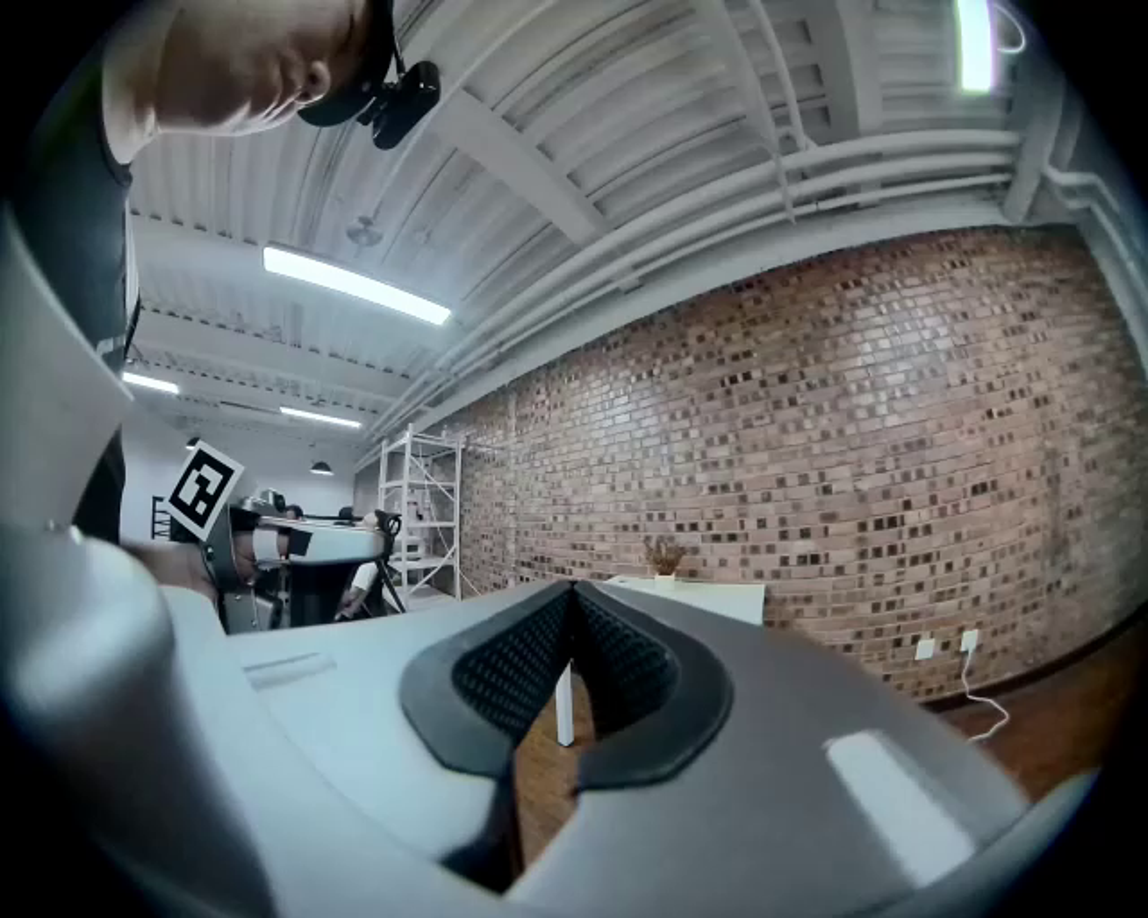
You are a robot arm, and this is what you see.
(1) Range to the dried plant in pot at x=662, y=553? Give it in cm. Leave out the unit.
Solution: 127.4
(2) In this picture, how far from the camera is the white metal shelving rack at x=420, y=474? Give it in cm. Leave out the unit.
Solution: 284.5
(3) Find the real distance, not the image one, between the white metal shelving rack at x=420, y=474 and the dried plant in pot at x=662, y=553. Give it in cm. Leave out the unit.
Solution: 272.4
